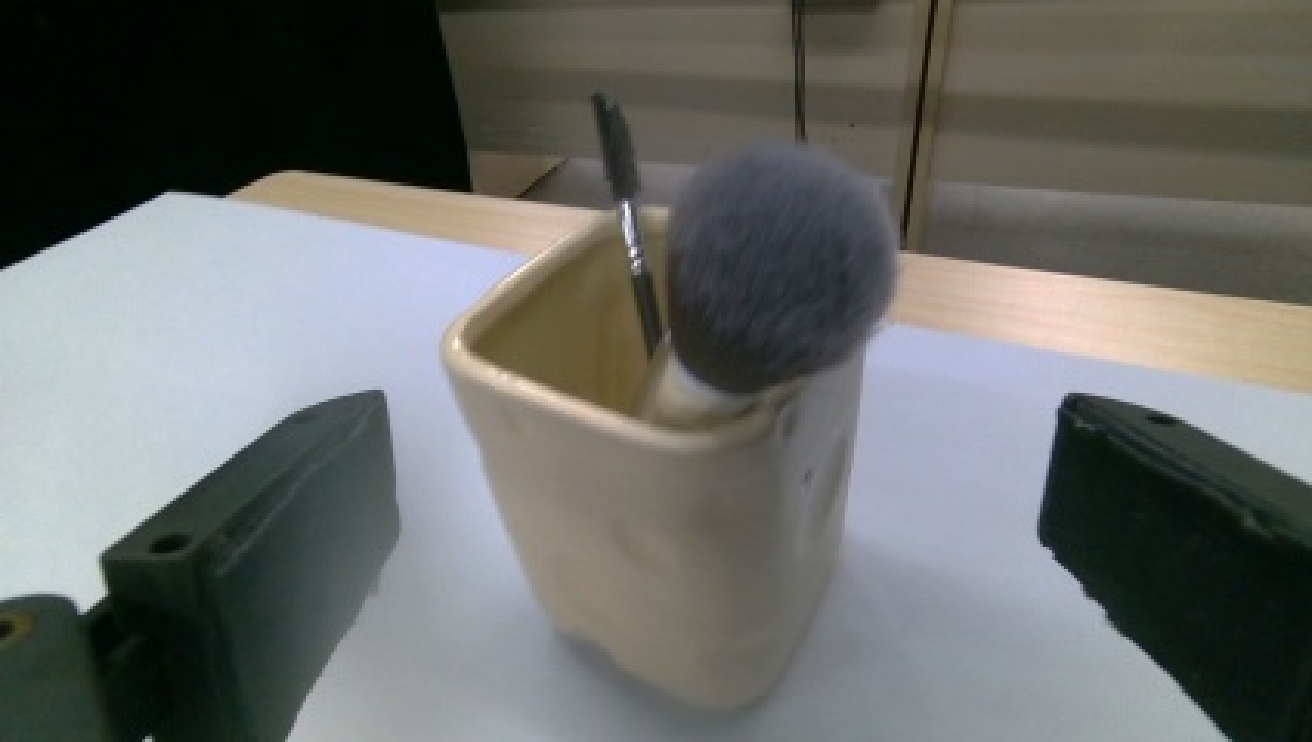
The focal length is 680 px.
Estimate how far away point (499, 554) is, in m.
0.237
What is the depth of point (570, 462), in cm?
13.7
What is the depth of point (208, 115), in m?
0.964
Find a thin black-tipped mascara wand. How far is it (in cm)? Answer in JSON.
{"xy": [623, 193], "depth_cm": 18.7}
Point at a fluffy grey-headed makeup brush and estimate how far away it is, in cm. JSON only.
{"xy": [781, 270], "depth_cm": 8.7}
